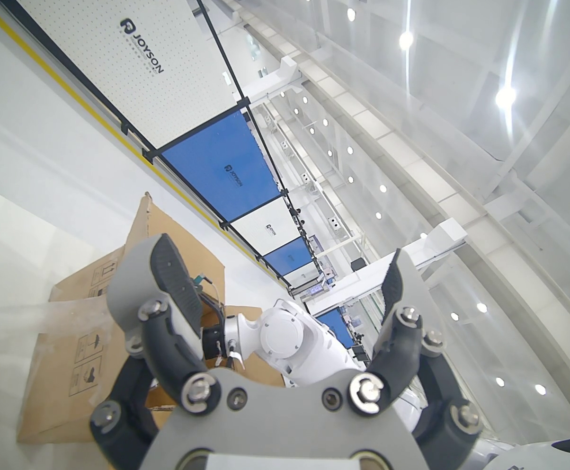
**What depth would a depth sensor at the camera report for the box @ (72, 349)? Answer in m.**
0.26

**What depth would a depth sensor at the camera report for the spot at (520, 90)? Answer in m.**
3.46

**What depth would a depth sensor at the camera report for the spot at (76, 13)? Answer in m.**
1.34

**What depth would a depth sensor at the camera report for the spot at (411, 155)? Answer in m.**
5.99

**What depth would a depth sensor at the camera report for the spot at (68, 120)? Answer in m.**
1.40

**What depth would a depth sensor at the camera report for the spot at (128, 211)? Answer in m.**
1.57

